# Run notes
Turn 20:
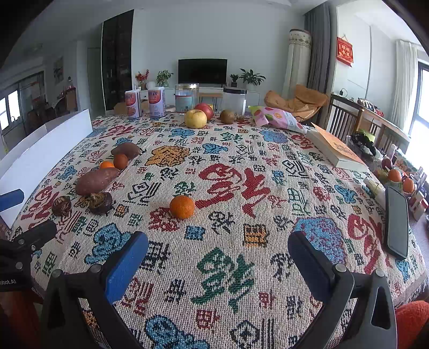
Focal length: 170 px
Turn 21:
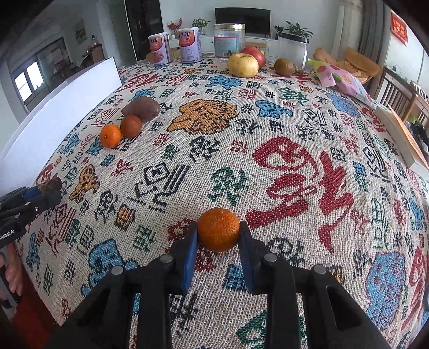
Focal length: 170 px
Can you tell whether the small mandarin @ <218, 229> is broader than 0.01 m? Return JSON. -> {"answer": true}
